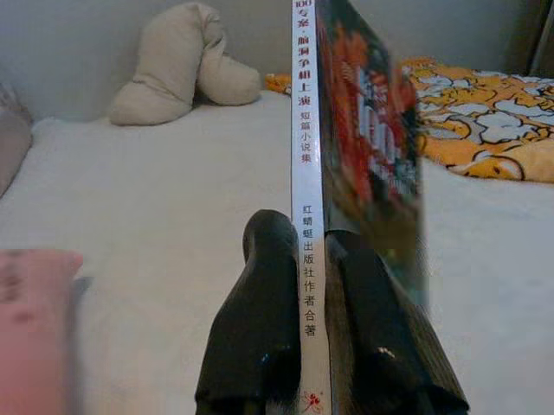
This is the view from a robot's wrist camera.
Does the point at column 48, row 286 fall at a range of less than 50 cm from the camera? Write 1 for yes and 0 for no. 1
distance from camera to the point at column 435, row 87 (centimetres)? 109.9 cm.
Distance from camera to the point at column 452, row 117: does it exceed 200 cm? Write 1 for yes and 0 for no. 0
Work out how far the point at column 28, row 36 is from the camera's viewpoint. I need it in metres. 0.919 m.
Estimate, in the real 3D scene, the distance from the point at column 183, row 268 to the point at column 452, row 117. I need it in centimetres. 73.0 cm.
